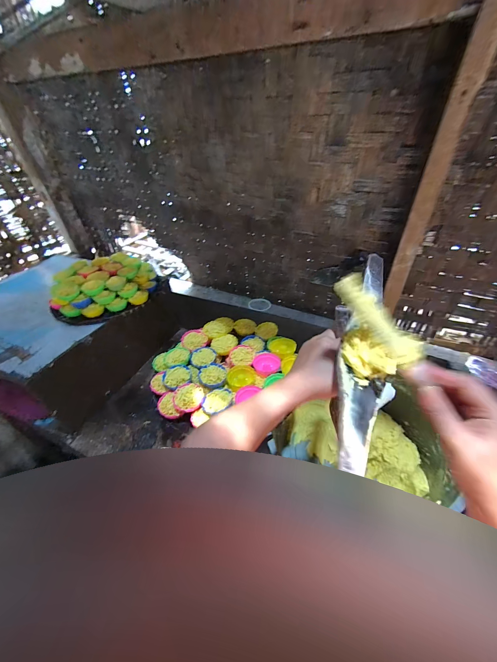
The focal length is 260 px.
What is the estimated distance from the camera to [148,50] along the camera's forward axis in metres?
0.668

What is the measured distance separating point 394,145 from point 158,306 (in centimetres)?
76.2

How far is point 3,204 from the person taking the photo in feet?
3.647

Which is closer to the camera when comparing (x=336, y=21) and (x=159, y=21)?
(x=336, y=21)

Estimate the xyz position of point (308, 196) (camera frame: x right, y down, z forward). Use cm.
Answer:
(16.8, -37.8, 72.6)

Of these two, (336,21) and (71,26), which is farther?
(71,26)

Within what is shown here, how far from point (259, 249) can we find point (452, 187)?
0.539 m

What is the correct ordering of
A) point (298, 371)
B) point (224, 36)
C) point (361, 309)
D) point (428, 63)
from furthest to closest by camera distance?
point (224, 36), point (428, 63), point (298, 371), point (361, 309)

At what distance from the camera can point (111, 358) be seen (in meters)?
0.783

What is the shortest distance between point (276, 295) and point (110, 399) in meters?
0.680

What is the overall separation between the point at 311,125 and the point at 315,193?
0.151 metres

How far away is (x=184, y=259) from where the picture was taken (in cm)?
116.4

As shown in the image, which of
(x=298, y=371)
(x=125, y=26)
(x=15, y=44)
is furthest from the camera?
(x=15, y=44)

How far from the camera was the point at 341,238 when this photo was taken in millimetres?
756

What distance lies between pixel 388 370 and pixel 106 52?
1.103 metres

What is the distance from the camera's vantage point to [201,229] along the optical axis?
99.3 cm

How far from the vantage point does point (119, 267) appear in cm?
84.8

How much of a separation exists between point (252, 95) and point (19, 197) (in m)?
1.138

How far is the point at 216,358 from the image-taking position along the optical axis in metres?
0.640

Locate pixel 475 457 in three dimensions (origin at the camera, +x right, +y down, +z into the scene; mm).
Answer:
(202, 113, 230)

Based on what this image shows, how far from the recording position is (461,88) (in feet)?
1.413

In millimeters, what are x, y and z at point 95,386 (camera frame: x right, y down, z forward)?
(-455, 164, 768)
